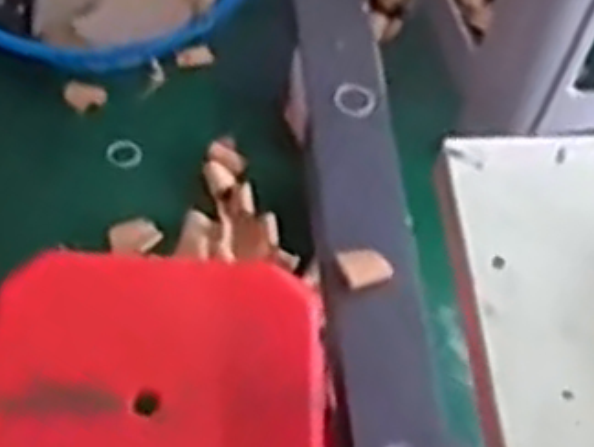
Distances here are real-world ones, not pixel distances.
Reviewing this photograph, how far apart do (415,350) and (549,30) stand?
45.8cm

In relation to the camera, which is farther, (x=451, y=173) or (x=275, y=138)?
(x=275, y=138)

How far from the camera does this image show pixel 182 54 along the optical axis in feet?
5.745

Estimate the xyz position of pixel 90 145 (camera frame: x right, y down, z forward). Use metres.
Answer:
(-0.305, -0.115, 1.688)

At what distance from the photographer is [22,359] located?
3.266ft

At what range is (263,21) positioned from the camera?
1744mm

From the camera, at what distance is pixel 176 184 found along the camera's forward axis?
1.676 m

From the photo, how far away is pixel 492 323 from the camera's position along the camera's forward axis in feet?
2.518

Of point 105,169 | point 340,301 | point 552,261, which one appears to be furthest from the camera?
point 105,169

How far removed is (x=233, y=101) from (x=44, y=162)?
0.297 m

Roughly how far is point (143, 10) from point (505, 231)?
1.052 m

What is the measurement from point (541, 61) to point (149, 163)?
565 mm

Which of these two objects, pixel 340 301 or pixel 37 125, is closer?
pixel 340 301

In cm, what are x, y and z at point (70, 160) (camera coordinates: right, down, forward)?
(-33.3, -9.2, 167.2)

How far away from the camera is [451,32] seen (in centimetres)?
166.6

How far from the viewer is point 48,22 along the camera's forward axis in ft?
5.684

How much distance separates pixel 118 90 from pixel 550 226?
104.6cm

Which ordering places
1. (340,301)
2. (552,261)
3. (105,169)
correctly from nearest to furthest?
(552,261) < (340,301) < (105,169)

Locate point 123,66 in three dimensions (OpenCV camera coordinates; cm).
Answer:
(-26.2, -23.8, 172.6)

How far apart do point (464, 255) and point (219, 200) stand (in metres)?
0.862

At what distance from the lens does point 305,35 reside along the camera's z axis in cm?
149.0

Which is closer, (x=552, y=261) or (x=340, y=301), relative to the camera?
(x=552, y=261)

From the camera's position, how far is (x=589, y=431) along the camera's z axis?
0.731m
